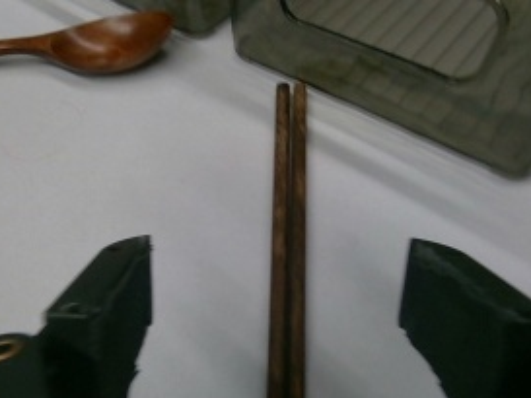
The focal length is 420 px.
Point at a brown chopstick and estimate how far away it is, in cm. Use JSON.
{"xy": [284, 371], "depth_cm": 12.9}
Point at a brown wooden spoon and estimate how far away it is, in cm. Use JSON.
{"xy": [102, 47], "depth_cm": 20.6}
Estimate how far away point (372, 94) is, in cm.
17.6
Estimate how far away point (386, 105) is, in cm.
17.6
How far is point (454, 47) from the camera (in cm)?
20.4
